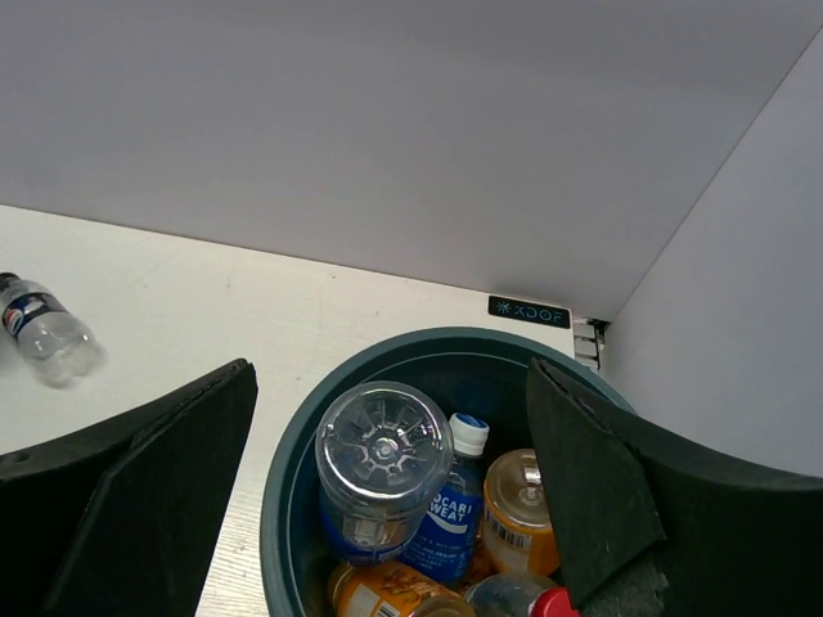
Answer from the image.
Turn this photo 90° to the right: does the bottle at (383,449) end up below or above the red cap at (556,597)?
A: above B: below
A
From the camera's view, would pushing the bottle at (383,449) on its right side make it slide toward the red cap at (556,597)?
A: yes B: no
B
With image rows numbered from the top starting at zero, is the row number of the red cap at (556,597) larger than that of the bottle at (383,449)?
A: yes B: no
A
